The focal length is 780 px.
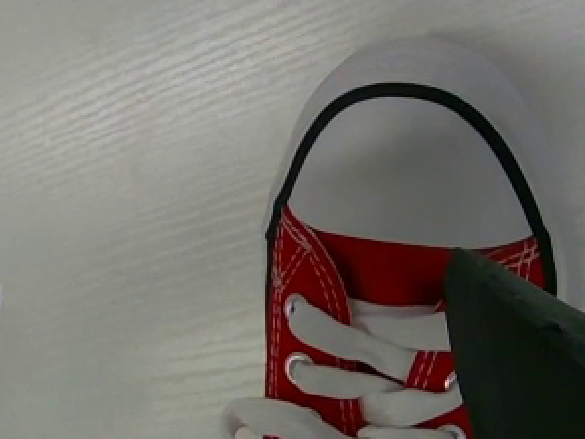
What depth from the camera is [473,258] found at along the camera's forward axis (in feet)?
0.456

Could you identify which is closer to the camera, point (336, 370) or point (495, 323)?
point (495, 323)

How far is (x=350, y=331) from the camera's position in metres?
0.212

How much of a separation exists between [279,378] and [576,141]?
0.361 ft

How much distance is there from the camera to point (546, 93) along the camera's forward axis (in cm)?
23.1

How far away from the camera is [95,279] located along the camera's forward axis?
0.941 ft

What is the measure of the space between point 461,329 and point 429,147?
0.070 metres

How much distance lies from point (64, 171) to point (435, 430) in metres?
0.157

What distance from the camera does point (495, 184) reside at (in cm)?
20.2

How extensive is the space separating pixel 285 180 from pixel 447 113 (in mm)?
50

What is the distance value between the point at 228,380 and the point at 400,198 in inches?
4.40

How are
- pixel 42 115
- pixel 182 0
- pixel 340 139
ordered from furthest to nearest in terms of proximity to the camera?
pixel 42 115 > pixel 182 0 > pixel 340 139

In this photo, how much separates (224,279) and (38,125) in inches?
3.47

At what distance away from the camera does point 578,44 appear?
0.740ft

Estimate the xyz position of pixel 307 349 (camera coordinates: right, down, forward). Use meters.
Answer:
(0.004, 0.035, 0.219)

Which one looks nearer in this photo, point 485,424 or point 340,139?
point 485,424

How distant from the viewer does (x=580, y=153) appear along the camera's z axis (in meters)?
0.232

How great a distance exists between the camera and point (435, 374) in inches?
8.25

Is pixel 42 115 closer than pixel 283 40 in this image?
No

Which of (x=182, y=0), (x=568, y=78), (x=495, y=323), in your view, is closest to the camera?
(x=495, y=323)

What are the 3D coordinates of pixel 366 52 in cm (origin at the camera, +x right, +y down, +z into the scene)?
(2.0, -4.6, 21.3)

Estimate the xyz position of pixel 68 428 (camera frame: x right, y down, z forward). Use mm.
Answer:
(-88, 82, 306)

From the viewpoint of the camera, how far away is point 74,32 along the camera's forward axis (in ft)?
0.873
